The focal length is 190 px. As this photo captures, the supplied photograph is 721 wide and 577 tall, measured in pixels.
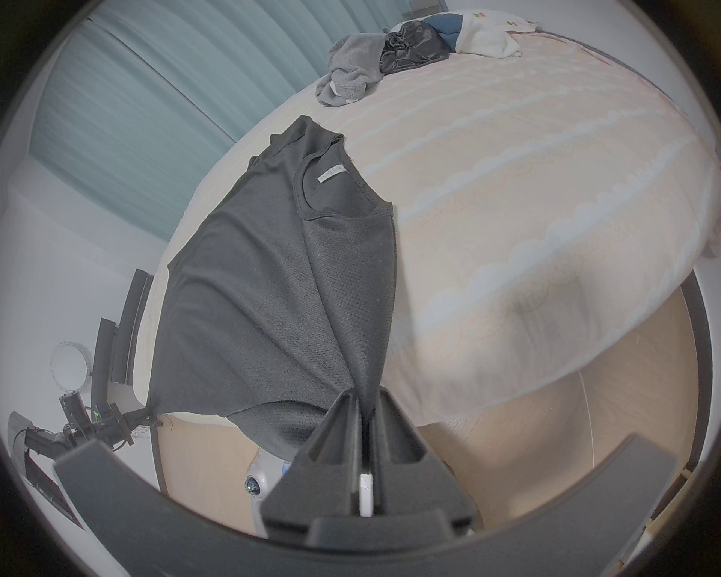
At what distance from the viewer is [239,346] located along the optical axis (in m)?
0.160

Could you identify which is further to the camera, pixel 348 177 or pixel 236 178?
pixel 236 178

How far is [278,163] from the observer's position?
26.2 centimetres

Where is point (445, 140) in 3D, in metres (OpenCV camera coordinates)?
(0.082, -0.143, 0.150)

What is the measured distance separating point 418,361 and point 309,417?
0.261 ft

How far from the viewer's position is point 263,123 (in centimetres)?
73.2

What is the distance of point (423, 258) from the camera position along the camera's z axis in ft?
0.398

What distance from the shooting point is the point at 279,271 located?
167 mm

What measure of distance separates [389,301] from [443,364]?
0.153 ft

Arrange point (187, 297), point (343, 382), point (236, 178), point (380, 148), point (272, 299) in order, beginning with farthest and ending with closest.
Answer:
point (236, 178) → point (187, 297) → point (380, 148) → point (272, 299) → point (343, 382)

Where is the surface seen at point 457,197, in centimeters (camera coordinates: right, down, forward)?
(7.0, -6.6, 12.5)

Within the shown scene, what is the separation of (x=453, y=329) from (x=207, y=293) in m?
0.280

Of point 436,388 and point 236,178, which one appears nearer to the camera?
point 436,388

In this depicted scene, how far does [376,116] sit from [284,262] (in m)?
0.247

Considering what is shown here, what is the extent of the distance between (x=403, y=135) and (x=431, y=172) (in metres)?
0.082

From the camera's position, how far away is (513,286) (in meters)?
0.091

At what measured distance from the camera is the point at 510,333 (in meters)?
0.087

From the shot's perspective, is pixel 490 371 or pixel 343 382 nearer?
pixel 490 371

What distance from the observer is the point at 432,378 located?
0.098 m

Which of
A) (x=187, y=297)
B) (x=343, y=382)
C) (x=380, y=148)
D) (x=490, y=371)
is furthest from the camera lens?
(x=187, y=297)

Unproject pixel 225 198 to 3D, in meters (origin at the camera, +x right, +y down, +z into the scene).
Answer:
(-0.276, -0.186, 0.327)

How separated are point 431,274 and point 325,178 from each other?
0.491ft

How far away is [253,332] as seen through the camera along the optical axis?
0.157 m
